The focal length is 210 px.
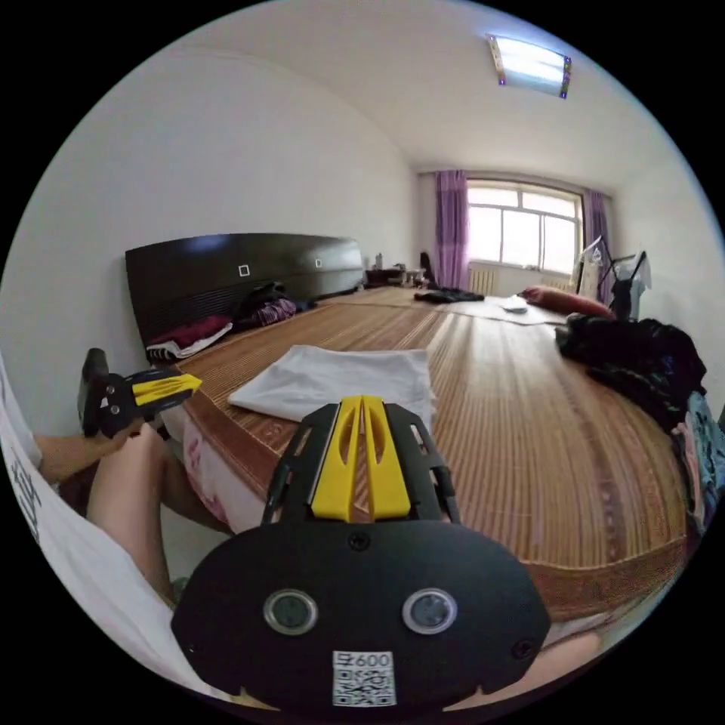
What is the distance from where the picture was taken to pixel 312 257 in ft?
8.369

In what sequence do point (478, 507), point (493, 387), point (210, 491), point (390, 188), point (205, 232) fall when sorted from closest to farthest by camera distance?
point (478, 507) < point (210, 491) < point (493, 387) < point (205, 232) < point (390, 188)

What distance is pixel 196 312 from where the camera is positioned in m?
1.551

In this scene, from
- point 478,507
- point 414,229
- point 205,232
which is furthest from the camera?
point 414,229

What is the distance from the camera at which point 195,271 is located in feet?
4.782

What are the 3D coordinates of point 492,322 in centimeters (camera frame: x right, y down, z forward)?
(88.8, -35.1, 127.1)

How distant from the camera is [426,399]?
0.588 meters

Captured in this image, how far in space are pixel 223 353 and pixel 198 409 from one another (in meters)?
0.557

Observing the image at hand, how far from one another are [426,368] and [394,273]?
3379 mm

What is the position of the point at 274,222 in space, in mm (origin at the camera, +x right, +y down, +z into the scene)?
(-1059, -1824, 2072)

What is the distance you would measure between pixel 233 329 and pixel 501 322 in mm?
1980

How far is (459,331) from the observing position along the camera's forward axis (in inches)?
44.49

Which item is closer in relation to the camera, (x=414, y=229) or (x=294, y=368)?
(x=294, y=368)

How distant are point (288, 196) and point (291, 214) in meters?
0.257

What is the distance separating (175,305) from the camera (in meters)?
1.374

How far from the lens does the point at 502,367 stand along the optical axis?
0.742 metres

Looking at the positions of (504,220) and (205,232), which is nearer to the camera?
(205,232)

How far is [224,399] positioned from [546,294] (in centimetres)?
260.1

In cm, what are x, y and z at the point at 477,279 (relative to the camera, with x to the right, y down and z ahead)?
(337.0, -275.9, 535.0)

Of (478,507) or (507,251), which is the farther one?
(507,251)

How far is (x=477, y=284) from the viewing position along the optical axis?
5.387 metres

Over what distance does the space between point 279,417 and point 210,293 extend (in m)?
1.816

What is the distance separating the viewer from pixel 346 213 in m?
3.029
